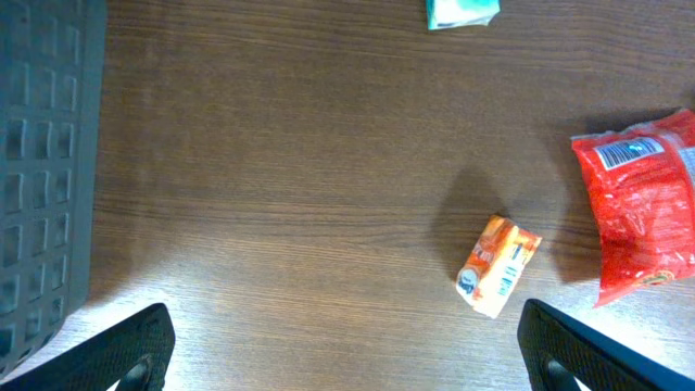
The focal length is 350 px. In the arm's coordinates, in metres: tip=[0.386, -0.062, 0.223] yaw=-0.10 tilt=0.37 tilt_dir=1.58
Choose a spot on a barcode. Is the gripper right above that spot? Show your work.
Barcode: pixel (621, 152)
Spot straight below the gripper: (358, 210)
Offset right in the image ~ 0.210 m
Offset up in the image ~ 0.054 m
Image right, in the arm's axes = (cos(yaw), sin(yaw)) = (cos(-0.10), sin(-0.10)) = (0.995, -0.100)
Image up, in the arm's axes = (-sin(yaw), cos(yaw)) = (0.100, 0.995)
Move = offset right * image right + offset up * image up = 0.210 * (0.995, -0.100) + 0.054 * (0.100, 0.995) = (0.214, 0.033) m
Target = tip + move = (0.386, -0.062) + (0.214, 0.033) = (0.600, -0.029) m
Distance to move = sqrt(0.214**2 + 0.033**2) = 0.217 m
Lined up (within 0.02 m)? 0.217 >= 0.02, so no
